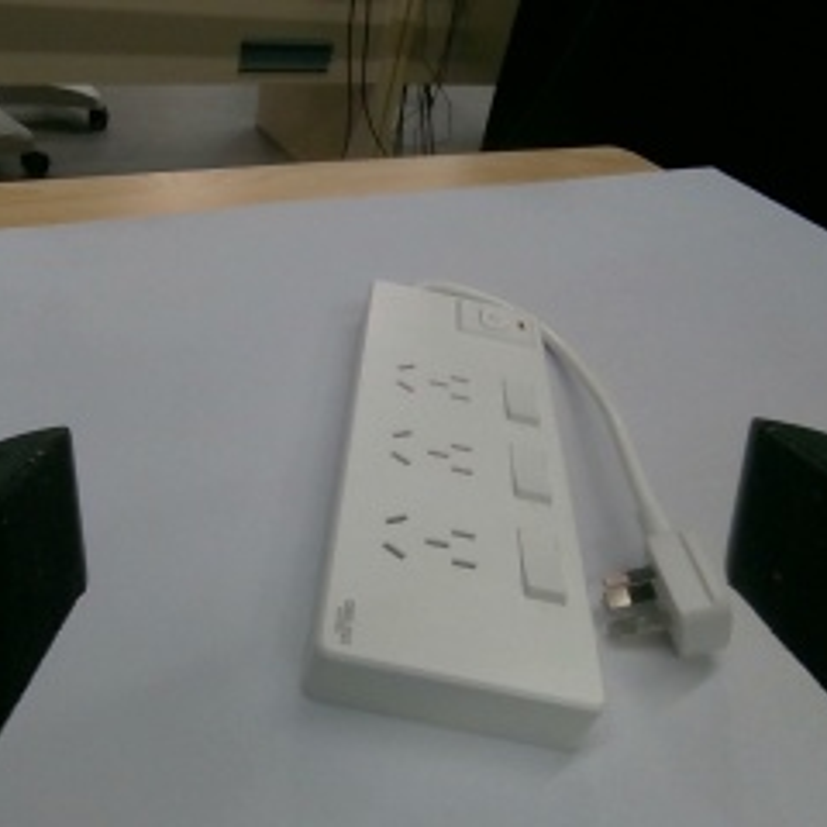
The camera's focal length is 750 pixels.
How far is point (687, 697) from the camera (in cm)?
24.5
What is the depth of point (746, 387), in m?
0.402
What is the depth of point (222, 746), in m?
0.207
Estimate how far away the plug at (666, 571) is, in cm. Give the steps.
Real size ≈ 3.5 cm
Edge pixels: (666, 532), (666, 632)
Size in pixels = 632 - 532 = 100 px
Depth = focal length · real size / size in pixels = 750 · 3.5 / 100 = 26.2 cm
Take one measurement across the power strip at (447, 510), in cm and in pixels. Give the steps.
Real size ≈ 8.3 cm
Edge pixels: (340, 492), (575, 532)
Size in pixels = √((575 - 340)² + (532 - 492)²) = 238 px
